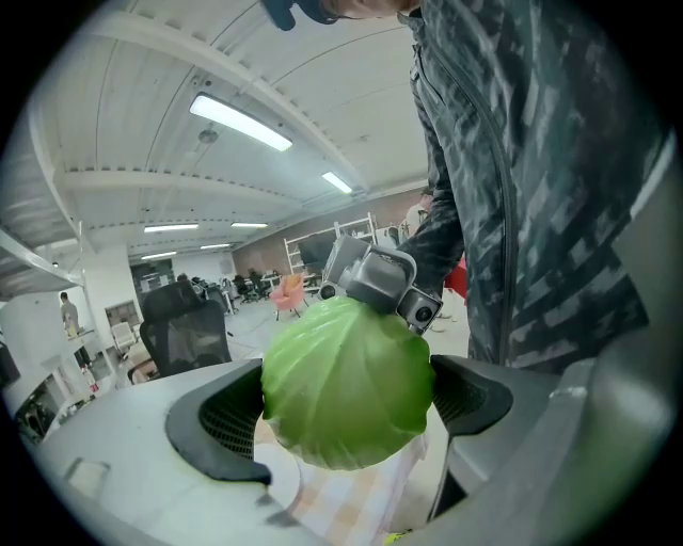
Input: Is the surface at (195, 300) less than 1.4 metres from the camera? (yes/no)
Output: yes
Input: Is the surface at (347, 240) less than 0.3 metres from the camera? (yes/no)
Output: yes
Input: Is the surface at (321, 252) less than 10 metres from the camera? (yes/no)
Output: yes
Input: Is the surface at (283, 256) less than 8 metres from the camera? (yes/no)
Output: yes
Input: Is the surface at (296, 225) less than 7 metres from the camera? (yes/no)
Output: yes
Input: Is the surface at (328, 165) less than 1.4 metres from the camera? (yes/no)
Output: no
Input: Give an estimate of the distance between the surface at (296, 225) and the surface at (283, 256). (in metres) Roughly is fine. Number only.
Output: 1.1
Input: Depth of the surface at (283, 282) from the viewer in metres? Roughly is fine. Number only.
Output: 3.5
